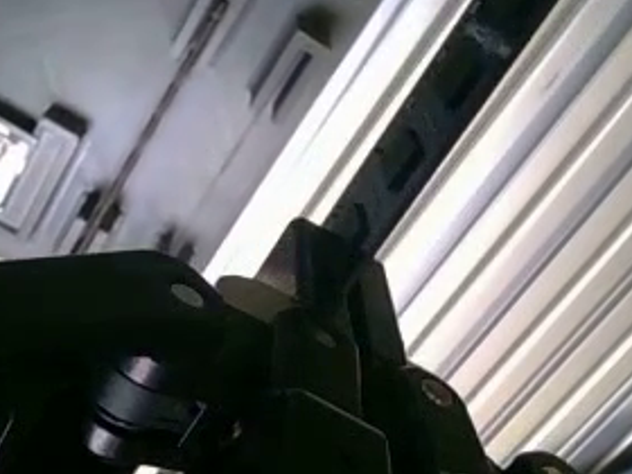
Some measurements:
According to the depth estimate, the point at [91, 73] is 0.355 m from the camera.
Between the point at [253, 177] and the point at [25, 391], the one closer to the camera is the point at [25, 391].
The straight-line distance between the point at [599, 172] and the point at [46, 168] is 0.231 m.
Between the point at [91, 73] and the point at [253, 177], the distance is 0.077 m.
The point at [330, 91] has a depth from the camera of 0.370 m.
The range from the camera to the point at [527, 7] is 0.135 m.
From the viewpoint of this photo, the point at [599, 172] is 0.385 m away.
